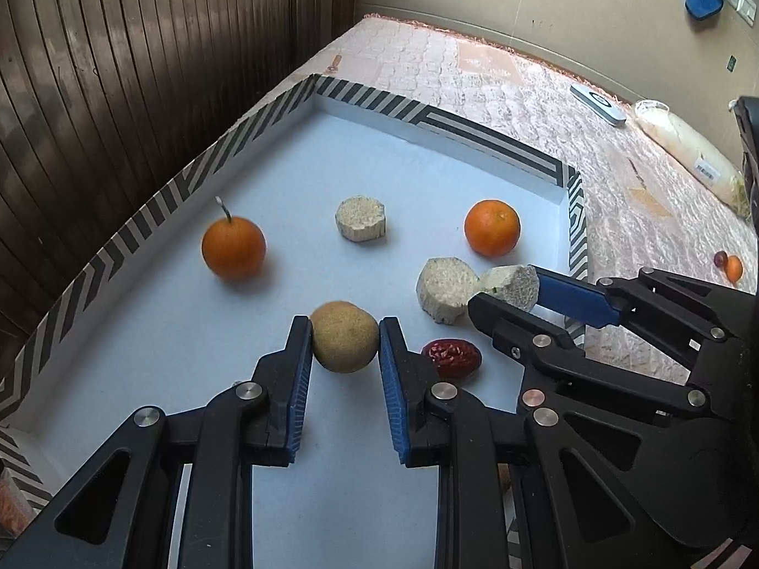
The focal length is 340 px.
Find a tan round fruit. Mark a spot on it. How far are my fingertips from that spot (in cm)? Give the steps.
Where the fingertips would meet: pixel (342, 336), depth ≈ 13.1 cm
Tan round fruit: pixel (346, 331), depth ≈ 11.0 cm
Ahead = object depth - fingertip depth = 11.0 - 13.1 = -2.1 cm
Right of the fingertips ≈ 0.1 cm
Down from the fingertips ≈ -0.7 cm
Total distance = √(ahead² + right² + down²) = √((-2.1)² + 0.1² + (-0.7)²) = 2.2 cm
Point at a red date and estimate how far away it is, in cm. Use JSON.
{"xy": [456, 359], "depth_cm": 13.8}
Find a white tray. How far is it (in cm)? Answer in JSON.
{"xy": [147, 326], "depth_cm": 15.2}
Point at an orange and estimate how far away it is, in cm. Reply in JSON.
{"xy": [492, 222], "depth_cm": 17.4}
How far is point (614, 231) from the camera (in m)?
0.219
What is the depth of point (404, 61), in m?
0.378
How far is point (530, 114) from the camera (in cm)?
32.3
